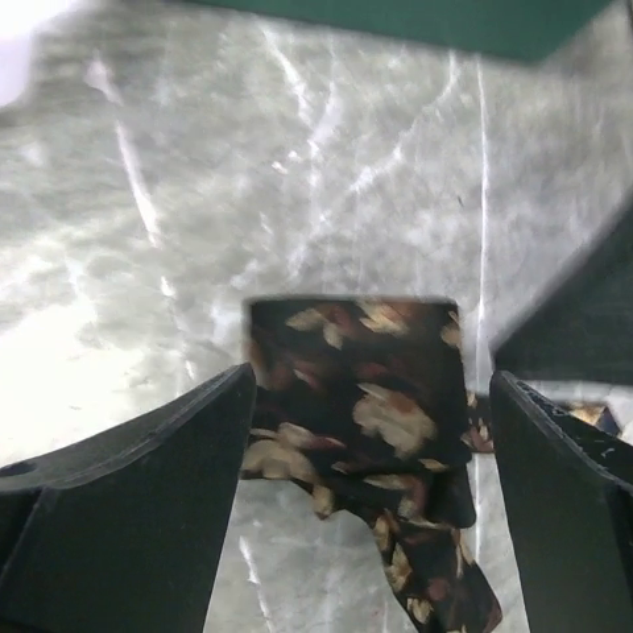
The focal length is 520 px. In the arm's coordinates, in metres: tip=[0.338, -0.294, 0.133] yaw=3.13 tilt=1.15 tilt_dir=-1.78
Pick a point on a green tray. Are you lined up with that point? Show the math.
Green tray: pixel (517, 29)
Going straight down, the gripper lands at: (310, 396)
Error right in the picture ≈ 0.115 m
Error up in the picture ≈ 0.221 m
Picture right, in the arm's axes = (cos(yaw), sin(yaw)) = (cos(3.13), sin(3.13)) = (-1.000, 0.012)
Picture up, in the arm's axes = (-sin(yaw), cos(yaw)) = (-0.012, -1.000)
Move = error right · picture right + error up · picture up = 0.115 · (-1.000, 0.012) + 0.221 · (-0.012, -1.000) = (-0.118, -0.220) m
New position = tip + move = (0.338, -0.294) + (-0.118, -0.220) = (0.220, -0.514) m
Length of the move = √((-0.118)² + (-0.220)²) = 0.250 m
Lined up (within 0.02 m)? 0.250 ≥ 0.02, so no
